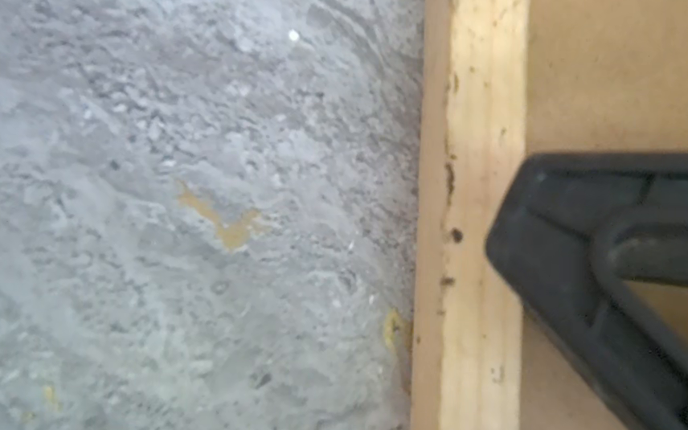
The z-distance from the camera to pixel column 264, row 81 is 10.9 cm.
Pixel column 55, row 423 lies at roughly 10.2 cm from the camera.
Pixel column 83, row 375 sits 10.3 cm from the camera.
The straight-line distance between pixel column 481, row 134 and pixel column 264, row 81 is 4.5 cm.
